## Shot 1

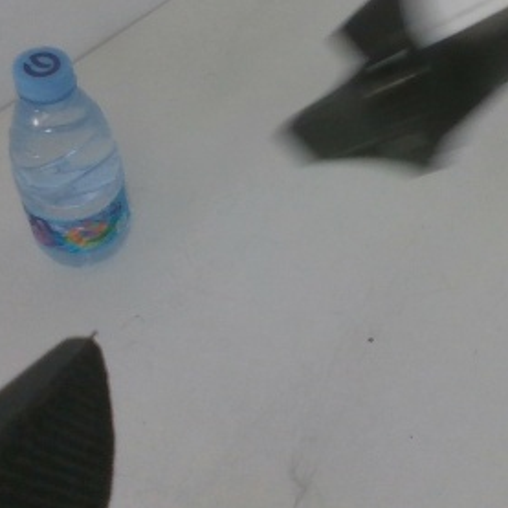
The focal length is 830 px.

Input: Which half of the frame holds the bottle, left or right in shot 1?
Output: left
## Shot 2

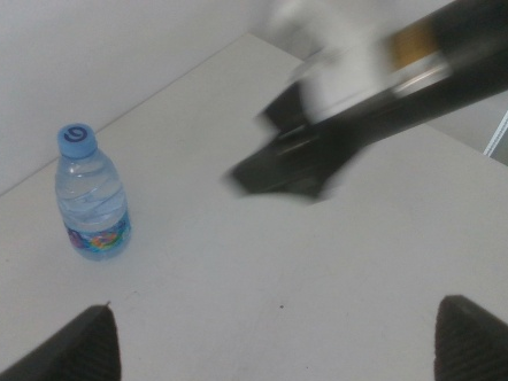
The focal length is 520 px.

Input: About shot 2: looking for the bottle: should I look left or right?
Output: left
